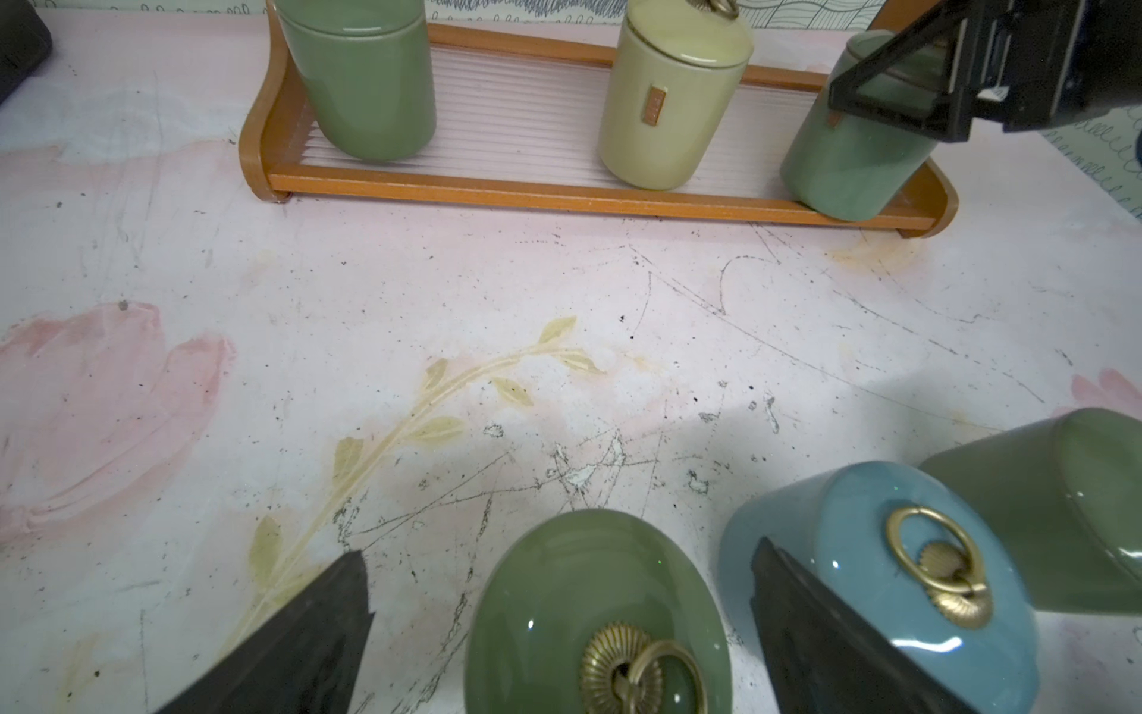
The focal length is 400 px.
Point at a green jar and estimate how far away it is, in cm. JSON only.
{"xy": [358, 43], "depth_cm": 20.2}
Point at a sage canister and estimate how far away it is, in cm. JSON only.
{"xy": [684, 53], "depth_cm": 21.7}
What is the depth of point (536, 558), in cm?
11.7
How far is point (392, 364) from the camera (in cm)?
21.9
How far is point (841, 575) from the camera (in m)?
0.13
